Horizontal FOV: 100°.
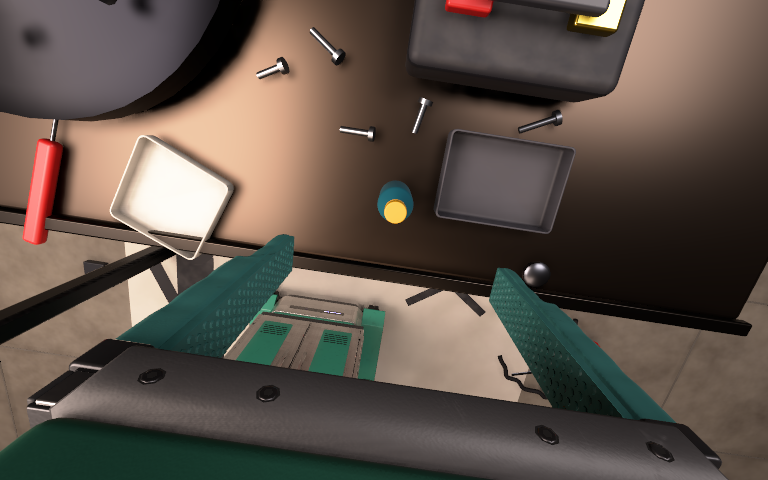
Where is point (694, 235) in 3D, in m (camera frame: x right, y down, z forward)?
(0.504, -0.007, 0.525)

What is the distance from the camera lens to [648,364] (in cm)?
147.7

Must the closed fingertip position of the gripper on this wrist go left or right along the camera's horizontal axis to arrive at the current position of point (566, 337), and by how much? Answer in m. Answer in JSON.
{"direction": "right", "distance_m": 0.067}

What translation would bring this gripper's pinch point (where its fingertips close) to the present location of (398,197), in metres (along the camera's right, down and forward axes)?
(0.013, -0.074, 0.214)

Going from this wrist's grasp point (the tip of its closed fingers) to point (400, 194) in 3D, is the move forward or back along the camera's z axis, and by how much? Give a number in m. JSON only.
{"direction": "forward", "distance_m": 0.220}

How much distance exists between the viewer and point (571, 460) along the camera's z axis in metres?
0.062

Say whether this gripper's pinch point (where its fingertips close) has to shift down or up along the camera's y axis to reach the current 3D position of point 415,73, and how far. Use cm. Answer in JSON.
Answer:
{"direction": "up", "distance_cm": 24.1}

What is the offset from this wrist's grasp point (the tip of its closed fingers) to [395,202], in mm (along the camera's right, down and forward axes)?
(8, -64, 185)

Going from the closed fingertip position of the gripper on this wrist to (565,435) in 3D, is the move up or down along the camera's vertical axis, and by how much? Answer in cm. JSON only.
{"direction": "down", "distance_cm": 2.3}

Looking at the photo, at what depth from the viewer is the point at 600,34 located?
1.191 ft

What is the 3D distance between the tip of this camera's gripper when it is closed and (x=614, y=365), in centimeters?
12.2

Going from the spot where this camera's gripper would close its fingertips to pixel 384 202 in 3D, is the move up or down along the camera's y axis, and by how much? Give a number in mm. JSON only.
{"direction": "up", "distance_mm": 68}

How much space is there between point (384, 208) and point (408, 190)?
5.7 cm

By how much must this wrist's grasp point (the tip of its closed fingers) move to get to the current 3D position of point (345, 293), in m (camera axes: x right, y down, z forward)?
(-0.175, 0.216, 1.209)

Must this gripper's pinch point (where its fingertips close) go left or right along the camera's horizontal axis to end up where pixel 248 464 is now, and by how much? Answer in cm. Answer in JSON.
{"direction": "left", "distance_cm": 2.8}

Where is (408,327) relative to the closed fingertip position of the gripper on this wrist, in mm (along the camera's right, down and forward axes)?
(104, 375, 1248)

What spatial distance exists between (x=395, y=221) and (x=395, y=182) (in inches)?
4.19

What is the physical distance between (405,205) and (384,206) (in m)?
0.028

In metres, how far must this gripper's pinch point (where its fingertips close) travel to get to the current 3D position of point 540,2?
0.332

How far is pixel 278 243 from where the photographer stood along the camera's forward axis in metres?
0.184
